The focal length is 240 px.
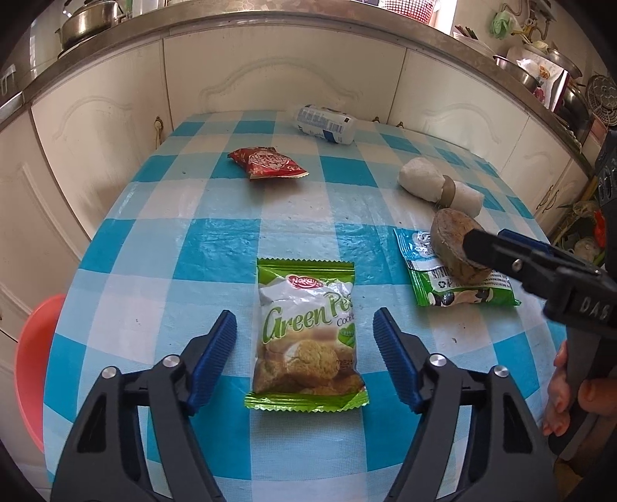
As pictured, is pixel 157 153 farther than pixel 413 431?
Yes

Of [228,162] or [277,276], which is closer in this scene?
[277,276]

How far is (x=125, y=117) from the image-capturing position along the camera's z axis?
29.6 centimetres

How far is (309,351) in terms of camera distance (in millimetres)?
99

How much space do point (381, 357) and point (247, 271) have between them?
96mm

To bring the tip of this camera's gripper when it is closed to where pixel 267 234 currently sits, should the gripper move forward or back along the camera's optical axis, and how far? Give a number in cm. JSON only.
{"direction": "forward", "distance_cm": 3.8}

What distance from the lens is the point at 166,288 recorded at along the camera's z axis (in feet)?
0.43

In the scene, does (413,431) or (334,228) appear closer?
(413,431)

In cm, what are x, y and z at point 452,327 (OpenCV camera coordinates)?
(10.1, 5.1, 13.4)

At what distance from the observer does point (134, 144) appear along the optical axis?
347 millimetres

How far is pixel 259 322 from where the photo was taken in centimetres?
11.7

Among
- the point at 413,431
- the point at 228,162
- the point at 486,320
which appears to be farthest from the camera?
the point at 228,162

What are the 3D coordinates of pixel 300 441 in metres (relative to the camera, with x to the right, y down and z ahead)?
(-0.002, 0.090, 0.087)

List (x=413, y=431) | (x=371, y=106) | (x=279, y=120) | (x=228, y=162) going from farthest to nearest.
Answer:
(x=371, y=106)
(x=279, y=120)
(x=228, y=162)
(x=413, y=431)

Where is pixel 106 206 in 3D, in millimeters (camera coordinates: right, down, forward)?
(-518, -121, 447)

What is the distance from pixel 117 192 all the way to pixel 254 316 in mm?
547

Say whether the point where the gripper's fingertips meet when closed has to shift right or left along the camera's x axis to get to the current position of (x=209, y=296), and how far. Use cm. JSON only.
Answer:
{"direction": "left", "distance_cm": 5.7}

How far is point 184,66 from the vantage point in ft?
0.85

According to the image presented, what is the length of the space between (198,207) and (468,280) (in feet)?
0.70

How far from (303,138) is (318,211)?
0.15 metres

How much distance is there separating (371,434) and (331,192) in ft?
0.62

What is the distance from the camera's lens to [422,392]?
0.06 meters

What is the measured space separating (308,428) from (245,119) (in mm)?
382

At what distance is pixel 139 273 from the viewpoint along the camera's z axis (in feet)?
0.44

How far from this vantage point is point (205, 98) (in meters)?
0.31

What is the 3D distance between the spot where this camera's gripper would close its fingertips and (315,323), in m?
0.02

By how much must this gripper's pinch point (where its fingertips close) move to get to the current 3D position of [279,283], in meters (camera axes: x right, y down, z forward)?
(-0.013, -0.019, -0.009)
